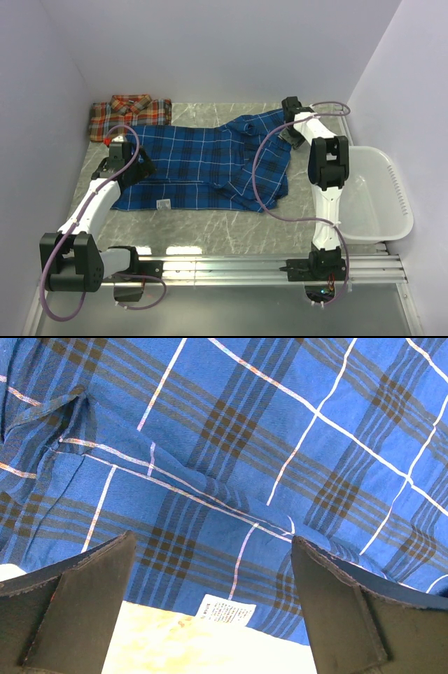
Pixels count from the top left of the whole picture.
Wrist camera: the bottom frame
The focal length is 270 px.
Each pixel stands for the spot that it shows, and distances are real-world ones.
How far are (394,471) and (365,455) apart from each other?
0.042m

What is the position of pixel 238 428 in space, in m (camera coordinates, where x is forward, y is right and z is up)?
(0.228, 0.013, 0.066)

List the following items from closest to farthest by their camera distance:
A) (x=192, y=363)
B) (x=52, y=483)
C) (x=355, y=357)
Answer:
(x=52, y=483), (x=192, y=363), (x=355, y=357)

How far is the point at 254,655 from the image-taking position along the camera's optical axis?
0.291m

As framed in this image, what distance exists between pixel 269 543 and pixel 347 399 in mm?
148

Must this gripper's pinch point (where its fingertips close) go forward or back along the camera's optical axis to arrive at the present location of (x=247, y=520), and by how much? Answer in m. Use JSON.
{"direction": "forward", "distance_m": 0.093}

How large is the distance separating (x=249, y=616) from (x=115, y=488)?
0.535ft

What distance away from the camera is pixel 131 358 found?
0.195m

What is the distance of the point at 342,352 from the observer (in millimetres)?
235

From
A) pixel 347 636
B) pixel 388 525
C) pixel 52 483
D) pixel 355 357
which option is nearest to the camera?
pixel 347 636

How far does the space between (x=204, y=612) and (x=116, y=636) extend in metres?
0.084

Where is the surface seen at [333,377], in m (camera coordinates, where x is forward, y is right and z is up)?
(0.236, 0.096, 0.113)

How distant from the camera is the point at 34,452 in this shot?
0.567ft

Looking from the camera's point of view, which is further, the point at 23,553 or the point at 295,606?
the point at 295,606

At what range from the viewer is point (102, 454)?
200 mm

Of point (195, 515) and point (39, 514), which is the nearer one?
point (39, 514)

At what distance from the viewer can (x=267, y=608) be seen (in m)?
0.254

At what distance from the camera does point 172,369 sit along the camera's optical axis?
0.206m

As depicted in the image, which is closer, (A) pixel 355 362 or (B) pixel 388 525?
(A) pixel 355 362

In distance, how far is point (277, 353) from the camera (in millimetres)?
221

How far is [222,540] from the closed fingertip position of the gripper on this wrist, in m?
0.093

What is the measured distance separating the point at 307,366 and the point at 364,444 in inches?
3.61

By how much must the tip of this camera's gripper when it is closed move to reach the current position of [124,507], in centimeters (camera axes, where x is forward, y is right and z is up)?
(6.5, -7.1, 1.8)

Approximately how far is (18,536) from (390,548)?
33.9cm

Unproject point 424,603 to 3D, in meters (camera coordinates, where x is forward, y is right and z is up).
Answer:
(0.062, 0.046, -0.022)

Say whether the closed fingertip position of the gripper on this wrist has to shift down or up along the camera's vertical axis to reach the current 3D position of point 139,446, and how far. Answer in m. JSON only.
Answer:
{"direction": "up", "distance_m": 0.062}

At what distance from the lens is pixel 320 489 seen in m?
0.260
